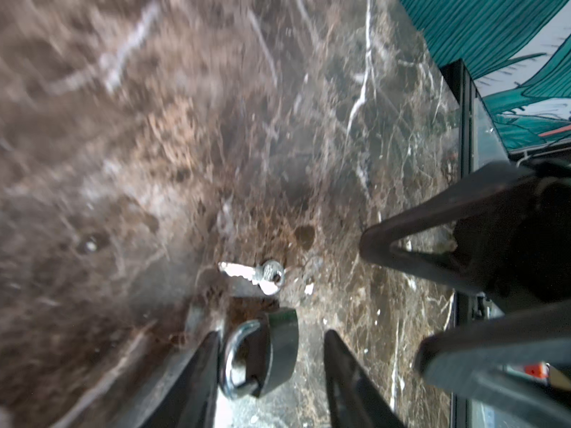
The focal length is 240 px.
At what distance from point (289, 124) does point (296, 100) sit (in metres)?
0.019

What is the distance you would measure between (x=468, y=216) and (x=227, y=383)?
0.414 feet

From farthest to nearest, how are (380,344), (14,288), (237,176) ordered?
(380,344) > (237,176) > (14,288)

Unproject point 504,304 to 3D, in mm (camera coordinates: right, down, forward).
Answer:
(109, 42, 129)

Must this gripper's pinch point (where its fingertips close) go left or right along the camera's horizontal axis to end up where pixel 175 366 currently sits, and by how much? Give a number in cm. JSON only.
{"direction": "left", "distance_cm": 3.9}

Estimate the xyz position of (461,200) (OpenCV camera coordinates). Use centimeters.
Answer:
(7.9, -0.6, 11.3)

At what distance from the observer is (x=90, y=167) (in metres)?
0.085

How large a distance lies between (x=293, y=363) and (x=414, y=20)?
465 mm

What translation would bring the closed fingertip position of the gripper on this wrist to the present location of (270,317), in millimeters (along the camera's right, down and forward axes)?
(0, -3, 19)

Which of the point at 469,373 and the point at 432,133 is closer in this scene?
the point at 469,373

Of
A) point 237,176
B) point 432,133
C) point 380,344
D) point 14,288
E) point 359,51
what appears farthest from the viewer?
point 432,133

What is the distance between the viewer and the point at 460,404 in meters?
0.275

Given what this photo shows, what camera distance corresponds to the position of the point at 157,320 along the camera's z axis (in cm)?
9.6

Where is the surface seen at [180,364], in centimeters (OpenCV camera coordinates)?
(-4.5, 5.9, 10.0)

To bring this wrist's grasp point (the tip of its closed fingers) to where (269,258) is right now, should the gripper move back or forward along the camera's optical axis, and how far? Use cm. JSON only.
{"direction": "forward", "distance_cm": 3.9}

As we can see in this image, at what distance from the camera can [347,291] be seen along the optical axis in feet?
0.573

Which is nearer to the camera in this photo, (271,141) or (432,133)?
(271,141)

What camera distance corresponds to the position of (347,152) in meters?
0.188

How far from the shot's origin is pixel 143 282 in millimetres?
94

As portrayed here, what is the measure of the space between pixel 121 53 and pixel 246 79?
0.061 meters

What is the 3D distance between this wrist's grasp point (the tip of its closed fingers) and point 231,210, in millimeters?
60

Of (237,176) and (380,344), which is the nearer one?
(237,176)

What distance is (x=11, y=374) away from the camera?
0.227 ft

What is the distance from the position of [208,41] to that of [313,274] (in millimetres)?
137

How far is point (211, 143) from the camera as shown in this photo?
0.384ft

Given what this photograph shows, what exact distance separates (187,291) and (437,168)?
0.309 m

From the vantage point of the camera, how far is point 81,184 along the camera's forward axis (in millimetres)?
83
